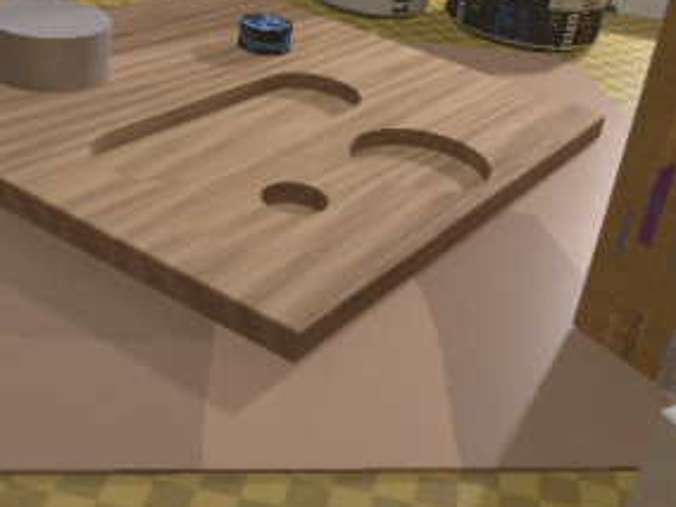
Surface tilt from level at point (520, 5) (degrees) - 90°
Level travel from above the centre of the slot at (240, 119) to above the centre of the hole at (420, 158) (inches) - 2.6 in
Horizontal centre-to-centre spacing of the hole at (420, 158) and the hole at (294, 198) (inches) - 2.3 in
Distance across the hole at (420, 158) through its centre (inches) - 2.0 in
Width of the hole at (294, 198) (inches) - 0.8 in
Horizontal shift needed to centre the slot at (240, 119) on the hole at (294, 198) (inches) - 2.3 in
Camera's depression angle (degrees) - 30°
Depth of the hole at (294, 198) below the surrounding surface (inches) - 0.3 in
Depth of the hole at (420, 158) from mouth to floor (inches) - 0.3 in
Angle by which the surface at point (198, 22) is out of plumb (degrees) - 90°
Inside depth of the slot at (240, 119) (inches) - 0.3 in
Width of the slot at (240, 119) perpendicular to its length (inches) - 1.6 in
